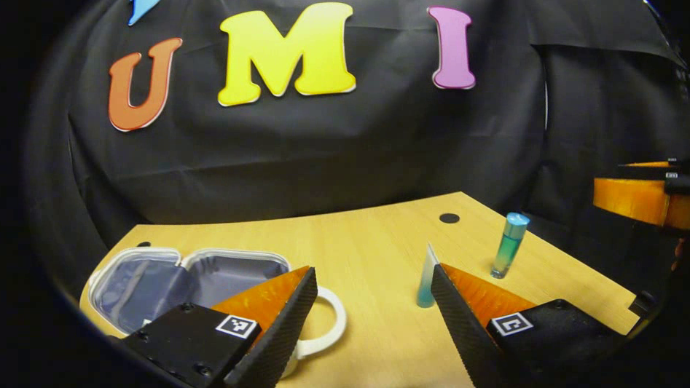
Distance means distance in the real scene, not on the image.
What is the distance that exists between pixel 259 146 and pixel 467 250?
54.4 cm

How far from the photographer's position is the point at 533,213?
0.676m

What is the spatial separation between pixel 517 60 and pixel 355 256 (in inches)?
33.75

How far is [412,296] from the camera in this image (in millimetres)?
330

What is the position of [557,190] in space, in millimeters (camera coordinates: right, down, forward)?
(732, 12, 553)

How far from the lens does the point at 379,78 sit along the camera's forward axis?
0.503 meters

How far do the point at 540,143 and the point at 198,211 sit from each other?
45.78 inches

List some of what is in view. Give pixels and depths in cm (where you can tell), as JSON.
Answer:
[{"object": "wooden table", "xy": [365, 241], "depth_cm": 49.4}, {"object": "blue cap", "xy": [516, 226], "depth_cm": 26.9}, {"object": "teal tapered tube", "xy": [425, 277]}, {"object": "small suitcase", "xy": [154, 277]}, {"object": "white handle", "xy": [333, 329], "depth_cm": 26.3}]

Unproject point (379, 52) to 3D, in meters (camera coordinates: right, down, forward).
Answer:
(0.076, -0.403, 0.474)

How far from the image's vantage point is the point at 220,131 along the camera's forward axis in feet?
1.671

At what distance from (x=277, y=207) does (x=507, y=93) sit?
820 mm

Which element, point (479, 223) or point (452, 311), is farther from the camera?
point (479, 223)

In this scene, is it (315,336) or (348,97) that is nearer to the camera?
(315,336)

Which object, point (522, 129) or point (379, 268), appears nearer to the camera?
point (379, 268)

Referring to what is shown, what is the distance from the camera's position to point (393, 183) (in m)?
0.630

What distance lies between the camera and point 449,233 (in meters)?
0.476

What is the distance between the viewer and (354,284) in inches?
14.86

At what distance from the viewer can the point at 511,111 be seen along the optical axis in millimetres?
568
